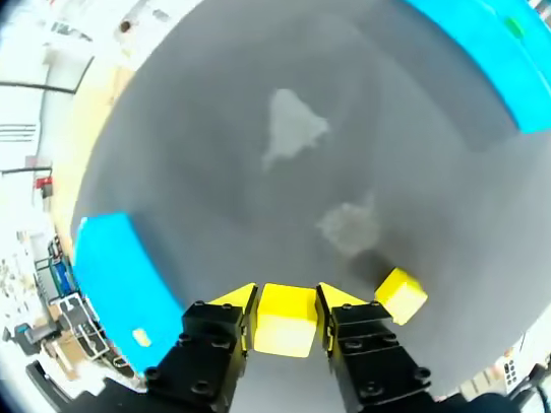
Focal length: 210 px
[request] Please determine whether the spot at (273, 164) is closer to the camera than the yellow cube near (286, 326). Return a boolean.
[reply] False
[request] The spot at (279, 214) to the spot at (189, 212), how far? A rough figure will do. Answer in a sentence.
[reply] distance from the spot at (279, 214) to the spot at (189, 212) is roughly 0.10 m
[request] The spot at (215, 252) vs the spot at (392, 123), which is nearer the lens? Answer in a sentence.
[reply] Between the spot at (392, 123) and the spot at (215, 252), the nearer to the camera turns out to be the spot at (392, 123).
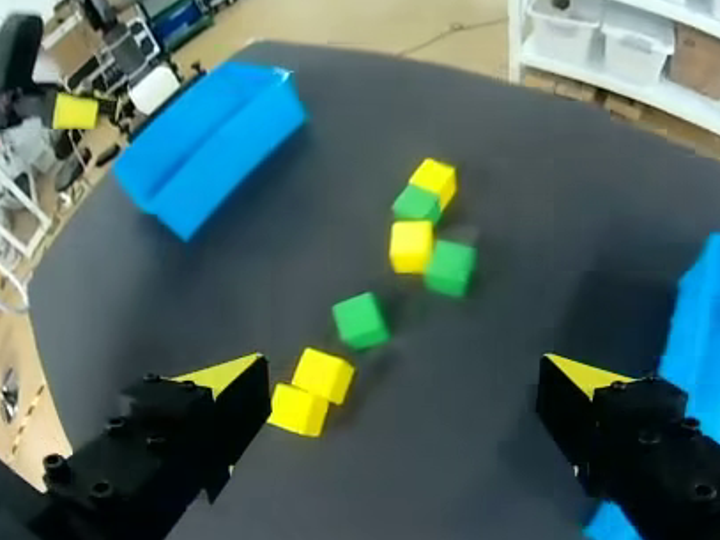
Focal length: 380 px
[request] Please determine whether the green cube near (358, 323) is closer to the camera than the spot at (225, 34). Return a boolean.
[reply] True
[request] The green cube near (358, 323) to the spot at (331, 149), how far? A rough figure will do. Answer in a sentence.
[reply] distance from the green cube near (358, 323) to the spot at (331, 149) is roughly 0.23 m
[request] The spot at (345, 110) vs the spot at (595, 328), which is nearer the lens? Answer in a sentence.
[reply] Between the spot at (595, 328) and the spot at (345, 110), the nearer to the camera turns out to be the spot at (595, 328).
